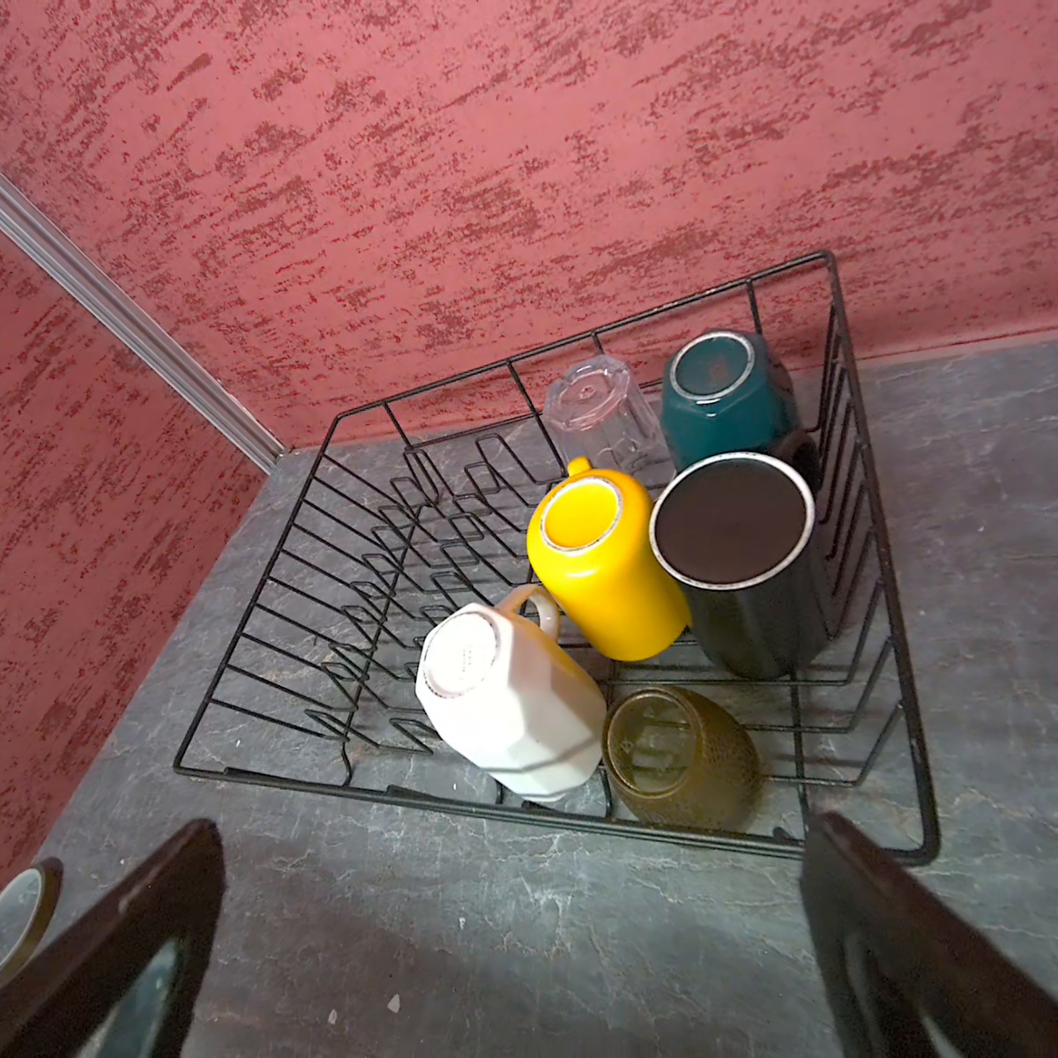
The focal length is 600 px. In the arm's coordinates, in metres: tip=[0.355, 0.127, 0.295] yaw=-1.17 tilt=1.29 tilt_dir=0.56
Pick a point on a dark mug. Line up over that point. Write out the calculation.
Dark mug: at (734, 512)
Where the gripper would land: (800, 1040)
Offset right in the image ≈ 0.052 m (measured in the arm's xy plane; from this camera angle, the point appears left of the landing spot)
Offset up in the image ≈ 0.181 m
Image right, in the arm's axes = (cos(yaw), sin(yaw)) = (cos(-1.17), sin(-1.17)) = (0.390, -0.921)
Image up, in the arm's axes = (-sin(yaw), cos(yaw)) = (0.921, 0.390)
Move = offset right * image right + offset up * image up = 0.052 * (0.390, -0.921) + 0.181 * (0.921, 0.390) = (0.187, 0.023) m
Goal = tip + move = (0.355, 0.127) + (0.187, 0.023) = (0.542, 0.150) m
Length of the move = sqrt(0.187^2 + 0.023^2) = 0.188 m
Lined up already (within 0.02 m)? 0.188 >= 0.02, so no
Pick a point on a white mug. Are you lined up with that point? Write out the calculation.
White mug: at (510, 699)
Where the gripper would land: (800, 1040)
Offset right in the image ≈ -0.076 m
Offset up in the image ≈ 0.118 m
Image right, in the arm's axes = (cos(yaw), sin(yaw)) = (cos(-1.17), sin(-1.17)) = (0.390, -0.921)
Image up, in the arm's axes = (-sin(yaw), cos(yaw)) = (0.921, 0.390)
Move = offset right * image right + offset up * image up = -0.076 * (0.390, -0.921) + 0.118 * (0.921, 0.390) = (0.079, 0.116) m
Goal = tip + move = (0.355, 0.127) + (0.079, 0.116) = (0.434, 0.243) m
Length of the move = sqrt(0.079^2 + 0.116^2) = 0.140 m
Lined up (within 0.02 m)? 0.140 >= 0.02, so no
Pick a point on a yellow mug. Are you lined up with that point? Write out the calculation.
Yellow mug: at (599, 570)
Where the gripper would land: (800, 1040)
Offset right in the image ≈ -0.024 m
Offset up in the image ≈ 0.180 m
Image right, in the arm's axes = (cos(yaw), sin(yaw)) = (cos(-1.17), sin(-1.17)) = (0.390, -0.921)
Image up, in the arm's axes = (-sin(yaw), cos(yaw)) = (0.921, 0.390)
Move = offset right * image right + offset up * image up = -0.024 * (0.390, -0.921) + 0.180 * (0.921, 0.390) = (0.156, 0.092) m
Goal = tip + move = (0.355, 0.127) + (0.156, 0.092) = (0.511, 0.219) m
Length of the move = sqrt(0.156^2 + 0.092^2) = 0.181 m
Lined up (within 0.02 m)? 0.181 >= 0.02, so no
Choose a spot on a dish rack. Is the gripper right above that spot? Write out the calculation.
Dish rack: at (352, 751)
Where the gripper would land: (800, 1040)
Offset right in the image ≈ -0.294 m
Offset up in the image ≈ 0.192 m
Image right, in the arm's axes = (cos(yaw), sin(yaw)) = (cos(-1.17), sin(-1.17)) = (0.390, -0.921)
Image up, in the arm's axes = (-sin(yaw), cos(yaw)) = (0.921, 0.390)
Move = offset right * image right + offset up * image up = -0.294 * (0.390, -0.921) + 0.192 * (0.921, 0.390) = (0.062, 0.346) m
Goal = tip + move = (0.355, 0.127) + (0.062, 0.346) = (0.417, 0.473) m
Length of the move = sqrt(0.062^2 + 0.346^2) = 0.352 m
Lined up (within 0.02 m)? 0.352 >= 0.02, so no
